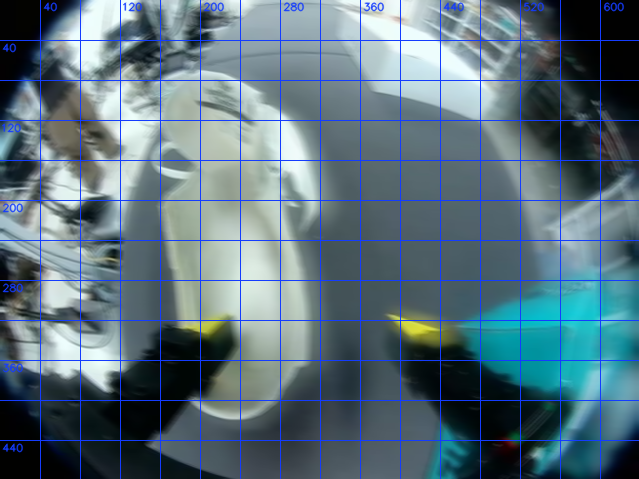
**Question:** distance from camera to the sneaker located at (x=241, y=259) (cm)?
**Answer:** 17.6 centimeters

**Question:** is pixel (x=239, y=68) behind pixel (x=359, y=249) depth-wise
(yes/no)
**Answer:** Yes

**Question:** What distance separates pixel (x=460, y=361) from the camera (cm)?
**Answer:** 5.4 centimeters

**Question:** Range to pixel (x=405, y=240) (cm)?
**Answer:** 21.9 centimeters

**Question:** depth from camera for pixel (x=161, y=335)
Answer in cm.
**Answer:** 6.3 centimeters

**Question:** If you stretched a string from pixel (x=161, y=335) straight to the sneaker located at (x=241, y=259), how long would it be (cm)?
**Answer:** 11.5 centimeters

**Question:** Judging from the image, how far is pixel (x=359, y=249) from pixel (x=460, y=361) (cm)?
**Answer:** 16.3 centimeters

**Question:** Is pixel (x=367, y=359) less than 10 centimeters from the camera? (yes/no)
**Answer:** No

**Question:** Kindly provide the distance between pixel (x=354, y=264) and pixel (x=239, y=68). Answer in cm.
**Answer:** 45.0 centimeters

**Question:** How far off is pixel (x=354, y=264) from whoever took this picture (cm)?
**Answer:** 20.8 centimeters

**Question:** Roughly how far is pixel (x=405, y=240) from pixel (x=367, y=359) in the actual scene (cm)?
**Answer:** 13.3 centimeters

